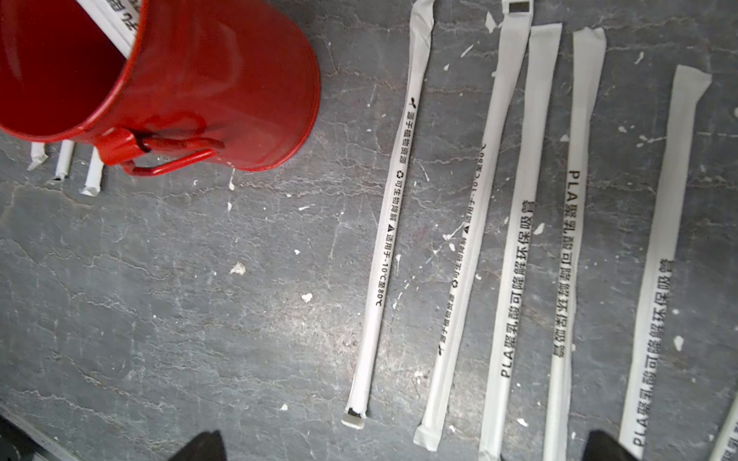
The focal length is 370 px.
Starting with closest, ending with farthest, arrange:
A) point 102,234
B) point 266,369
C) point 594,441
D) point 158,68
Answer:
point 594,441, point 158,68, point 266,369, point 102,234

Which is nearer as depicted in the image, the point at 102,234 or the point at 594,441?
the point at 594,441

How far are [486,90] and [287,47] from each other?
4.12 inches

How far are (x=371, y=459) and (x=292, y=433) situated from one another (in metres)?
0.055

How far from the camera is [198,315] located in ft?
0.883

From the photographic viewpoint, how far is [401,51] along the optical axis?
0.687ft

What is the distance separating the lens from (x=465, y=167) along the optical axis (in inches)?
7.92

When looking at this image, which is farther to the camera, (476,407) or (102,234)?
(102,234)

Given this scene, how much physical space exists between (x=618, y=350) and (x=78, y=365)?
1.238 feet

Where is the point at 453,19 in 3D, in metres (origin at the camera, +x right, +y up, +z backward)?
(0.046, 0.106, -0.199)

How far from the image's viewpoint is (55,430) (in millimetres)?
325

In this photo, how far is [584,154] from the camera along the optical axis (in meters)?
0.179

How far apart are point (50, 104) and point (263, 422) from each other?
0.653ft

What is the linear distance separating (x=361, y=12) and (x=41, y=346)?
34.2 cm

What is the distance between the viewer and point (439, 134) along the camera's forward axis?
205mm

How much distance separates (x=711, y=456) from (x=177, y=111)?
0.284 meters

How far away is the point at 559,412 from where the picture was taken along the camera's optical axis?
18.9 centimetres

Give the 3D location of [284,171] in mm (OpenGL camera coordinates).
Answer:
(-51, 34, -240)

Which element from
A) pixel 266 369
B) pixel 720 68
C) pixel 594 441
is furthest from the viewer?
pixel 266 369

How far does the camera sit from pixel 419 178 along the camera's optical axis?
0.210 m

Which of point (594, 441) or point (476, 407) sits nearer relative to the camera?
point (594, 441)

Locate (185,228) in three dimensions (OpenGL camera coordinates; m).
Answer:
(-0.123, 0.001, -0.268)

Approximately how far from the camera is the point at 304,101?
0.706ft
